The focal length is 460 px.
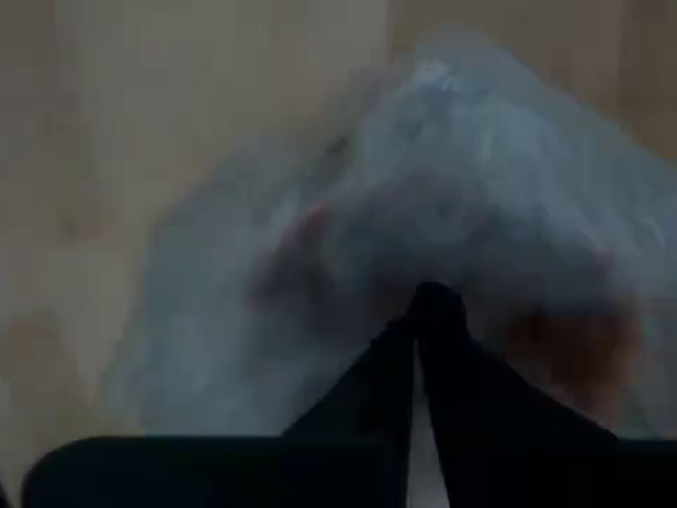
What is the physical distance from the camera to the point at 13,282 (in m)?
0.238

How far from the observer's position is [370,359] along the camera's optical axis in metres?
0.078

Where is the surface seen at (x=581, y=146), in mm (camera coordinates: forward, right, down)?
(176, 98, -43)

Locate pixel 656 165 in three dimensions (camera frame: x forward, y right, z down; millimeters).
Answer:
(178, 131, -36)

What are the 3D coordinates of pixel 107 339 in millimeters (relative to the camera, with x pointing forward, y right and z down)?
(244, -118, 44)

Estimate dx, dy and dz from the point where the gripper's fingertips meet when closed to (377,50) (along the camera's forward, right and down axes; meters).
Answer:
(0.069, -0.004, -0.098)

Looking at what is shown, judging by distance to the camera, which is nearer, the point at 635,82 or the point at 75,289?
the point at 635,82

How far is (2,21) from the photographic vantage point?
0.629 feet

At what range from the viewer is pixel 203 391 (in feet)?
0.815

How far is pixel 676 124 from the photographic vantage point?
172 mm

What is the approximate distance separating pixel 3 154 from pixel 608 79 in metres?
0.258

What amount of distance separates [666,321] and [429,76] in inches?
6.19

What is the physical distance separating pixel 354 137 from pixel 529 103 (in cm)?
7.0

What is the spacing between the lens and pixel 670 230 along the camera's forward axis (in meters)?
0.185

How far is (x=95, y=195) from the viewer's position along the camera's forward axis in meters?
0.214

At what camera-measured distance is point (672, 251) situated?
188mm

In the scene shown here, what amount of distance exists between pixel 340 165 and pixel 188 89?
0.069 metres

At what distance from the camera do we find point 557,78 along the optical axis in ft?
0.564

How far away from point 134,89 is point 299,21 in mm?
74

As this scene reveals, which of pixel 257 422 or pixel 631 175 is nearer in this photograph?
pixel 631 175

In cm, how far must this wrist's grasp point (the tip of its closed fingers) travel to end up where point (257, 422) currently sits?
16.5

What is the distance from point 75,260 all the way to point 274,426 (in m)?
0.128

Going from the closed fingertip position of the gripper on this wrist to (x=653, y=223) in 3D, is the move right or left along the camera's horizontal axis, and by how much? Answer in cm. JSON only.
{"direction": "right", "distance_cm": 11.5}

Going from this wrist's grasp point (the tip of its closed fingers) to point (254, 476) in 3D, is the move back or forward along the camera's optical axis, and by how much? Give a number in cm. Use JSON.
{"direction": "back", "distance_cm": 7.3}

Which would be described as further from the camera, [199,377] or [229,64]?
[199,377]
